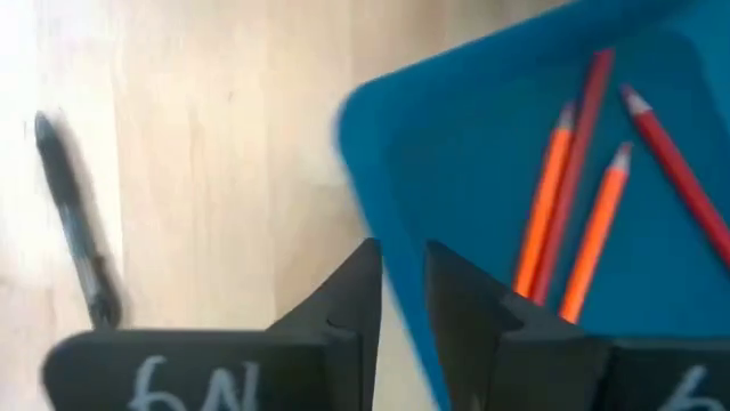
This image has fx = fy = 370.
<question>How far into the scene is the spot at x=374, y=273, counting from the camera? Roughly is fine.</question>
<answer>~8 cm</answer>
<question>How far into the scene is the spot at x=149, y=215, counting from the camera? Roughly is fine.</question>
<answer>~21 cm</answer>
<question>How far into the scene is the spot at x=203, y=274, counting from the camera? Roughly is fine.</question>
<answer>~21 cm</answer>
<question>How far into the scene is the spot at x=654, y=325, counting from the camera? Roughly is fine.</question>
<answer>~19 cm</answer>
<question>How far into the scene is the spot at x=706, y=232, counting from the camera? Roughly is fine.</question>
<answer>~18 cm</answer>
<question>How far into the scene is the spot at x=169, y=23, counting from the camera? Roughly is fine.</question>
<answer>~21 cm</answer>
<question>Where along the depth axis is the spot at x=132, y=138, counting from the camera? Roughly is fine.</question>
<answer>~21 cm</answer>
